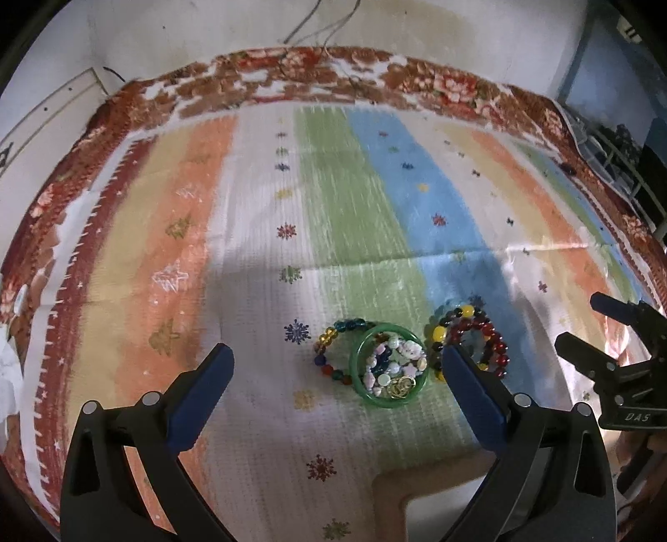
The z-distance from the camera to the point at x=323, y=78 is 579 mm.
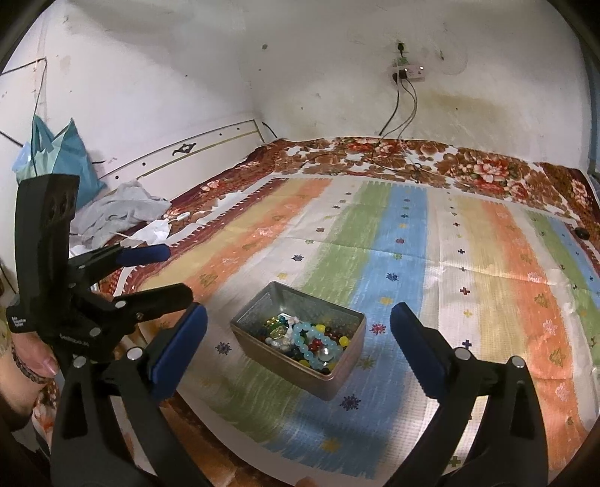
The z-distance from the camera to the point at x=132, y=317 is 99 mm.
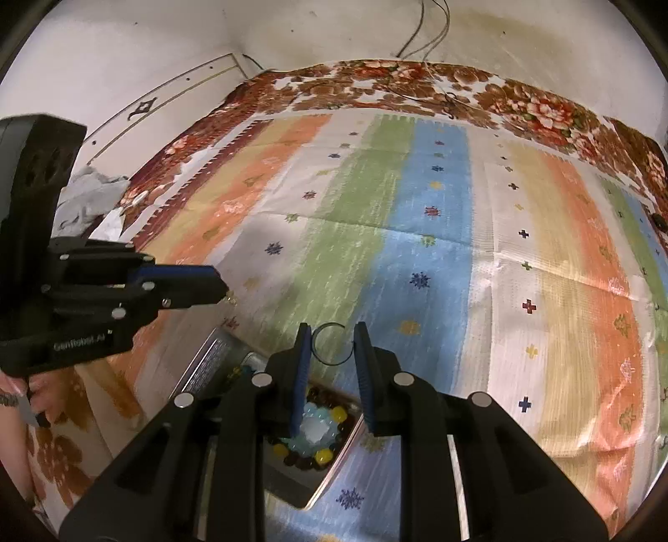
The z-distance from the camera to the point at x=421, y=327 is 242 mm.
